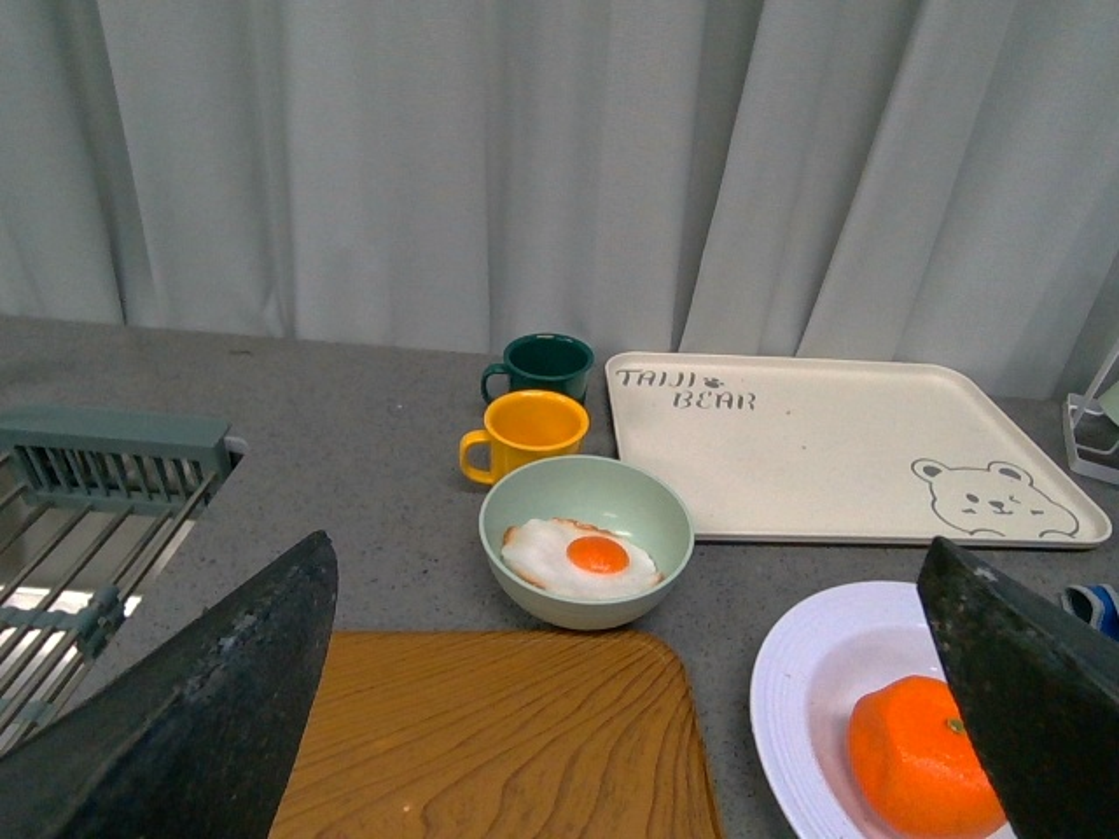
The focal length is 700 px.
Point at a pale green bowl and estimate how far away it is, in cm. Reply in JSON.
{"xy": [607, 493], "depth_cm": 49.2}
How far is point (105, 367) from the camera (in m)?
0.68
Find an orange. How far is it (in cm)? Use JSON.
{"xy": [915, 764], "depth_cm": 31.6}
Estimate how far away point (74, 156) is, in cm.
65.5
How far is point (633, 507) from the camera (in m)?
0.48
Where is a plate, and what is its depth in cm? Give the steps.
Pixel: (778, 450)
Endpoints: (618, 443), (1053, 461)
Size in the image = √((1053 - 618)² + (461 - 443)²) = 435 px
Physical size ≈ 38.4 cm
Depth = focal length · physical size / size in the image = 700 · 38.4 / 435 = 61.8 cm
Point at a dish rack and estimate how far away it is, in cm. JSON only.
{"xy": [102, 488], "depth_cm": 61.9}
